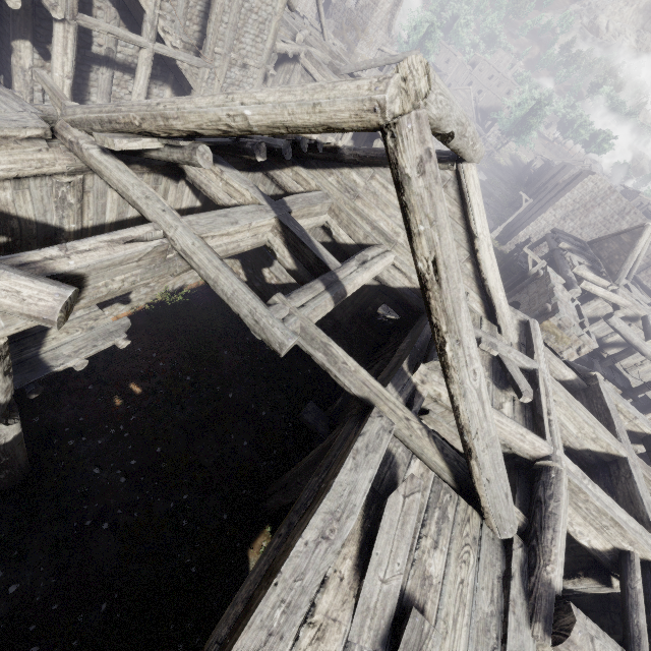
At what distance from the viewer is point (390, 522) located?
11.4 feet

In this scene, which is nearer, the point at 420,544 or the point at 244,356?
the point at 420,544

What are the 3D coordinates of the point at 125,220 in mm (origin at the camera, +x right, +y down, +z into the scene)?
(-4361, -2297, 7102)

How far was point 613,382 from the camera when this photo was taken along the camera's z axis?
18.0 meters

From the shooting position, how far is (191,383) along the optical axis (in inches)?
365

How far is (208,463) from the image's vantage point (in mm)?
8234

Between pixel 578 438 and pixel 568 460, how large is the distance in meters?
2.29

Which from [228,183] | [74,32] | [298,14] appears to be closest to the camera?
[228,183]

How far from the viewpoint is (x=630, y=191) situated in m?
56.6

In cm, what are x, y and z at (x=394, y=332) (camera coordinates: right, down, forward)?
(196, 19, 927)

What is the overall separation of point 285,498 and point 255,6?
1948 centimetres

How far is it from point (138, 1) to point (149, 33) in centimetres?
76

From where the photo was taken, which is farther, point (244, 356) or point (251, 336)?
point (251, 336)

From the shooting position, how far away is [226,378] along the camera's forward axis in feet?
32.5

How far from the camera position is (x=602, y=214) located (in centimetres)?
2902

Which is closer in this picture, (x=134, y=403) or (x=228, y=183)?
(x=228, y=183)

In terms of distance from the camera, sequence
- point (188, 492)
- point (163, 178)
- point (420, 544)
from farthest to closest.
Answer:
point (188, 492) > point (163, 178) > point (420, 544)

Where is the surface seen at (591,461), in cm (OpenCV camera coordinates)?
(567, 290, 694)

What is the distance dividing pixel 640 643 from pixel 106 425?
33.1ft

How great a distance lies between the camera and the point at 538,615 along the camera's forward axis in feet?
12.2

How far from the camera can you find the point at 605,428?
271 inches

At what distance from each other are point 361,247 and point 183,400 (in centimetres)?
629

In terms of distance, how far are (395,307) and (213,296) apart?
21.6 ft
